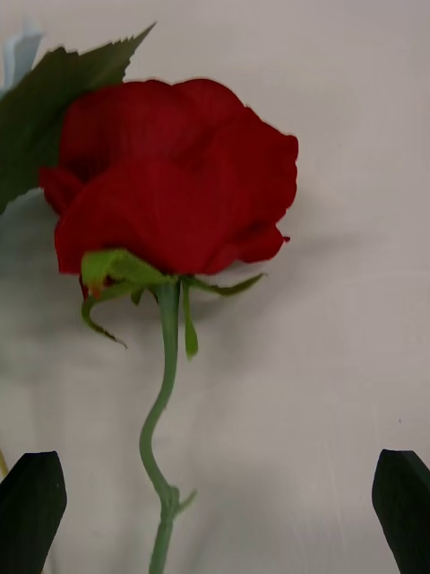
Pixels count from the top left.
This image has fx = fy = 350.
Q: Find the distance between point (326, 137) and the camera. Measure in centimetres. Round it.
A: 16
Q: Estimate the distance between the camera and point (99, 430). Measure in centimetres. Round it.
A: 16
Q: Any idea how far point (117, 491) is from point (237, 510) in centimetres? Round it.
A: 5
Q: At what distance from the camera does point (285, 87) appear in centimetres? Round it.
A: 16
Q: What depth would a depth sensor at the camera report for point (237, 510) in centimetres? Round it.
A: 15
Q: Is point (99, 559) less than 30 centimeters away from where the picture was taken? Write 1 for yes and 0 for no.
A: 1
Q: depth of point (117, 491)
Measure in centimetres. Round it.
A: 16
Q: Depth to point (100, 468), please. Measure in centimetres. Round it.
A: 16
